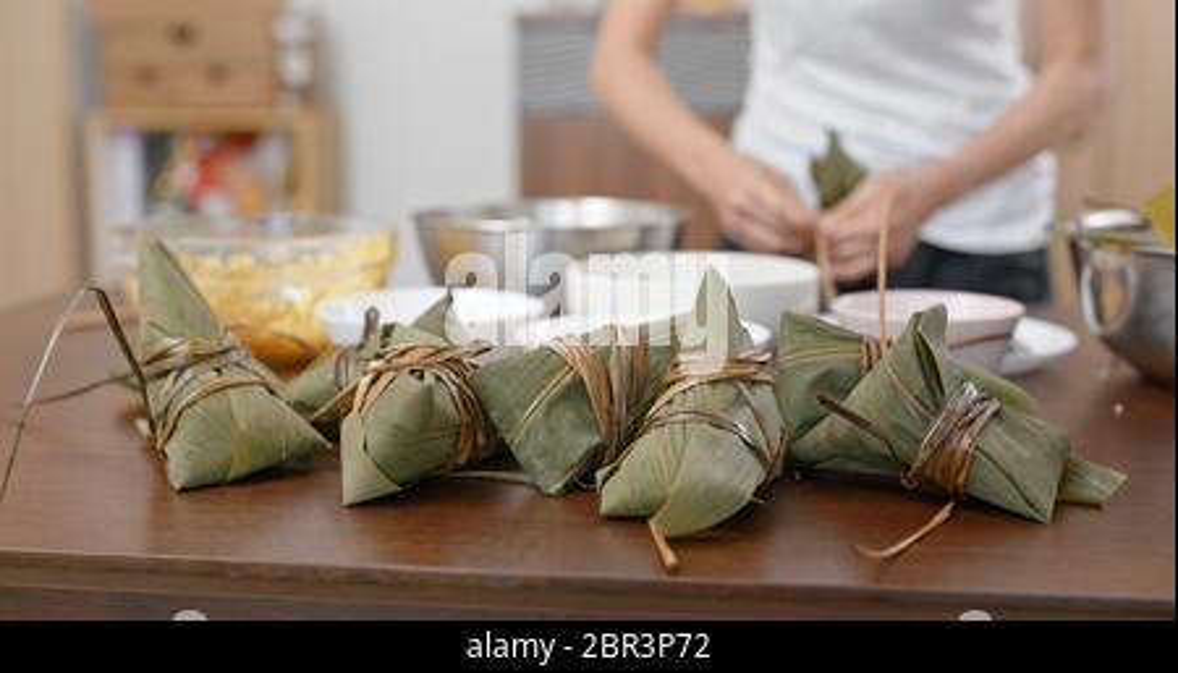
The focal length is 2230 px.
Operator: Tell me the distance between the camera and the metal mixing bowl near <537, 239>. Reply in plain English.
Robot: Its depth is about 1.85 m.
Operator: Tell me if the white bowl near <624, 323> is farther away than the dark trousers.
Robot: no
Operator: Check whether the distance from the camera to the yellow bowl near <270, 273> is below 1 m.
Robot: no
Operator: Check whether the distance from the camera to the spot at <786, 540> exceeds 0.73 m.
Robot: yes
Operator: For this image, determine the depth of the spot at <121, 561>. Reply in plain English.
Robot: Around 1.24 m.
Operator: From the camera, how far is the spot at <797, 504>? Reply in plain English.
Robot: Approximately 1.33 m.
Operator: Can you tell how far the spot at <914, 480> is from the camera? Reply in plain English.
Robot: 1.32 m.
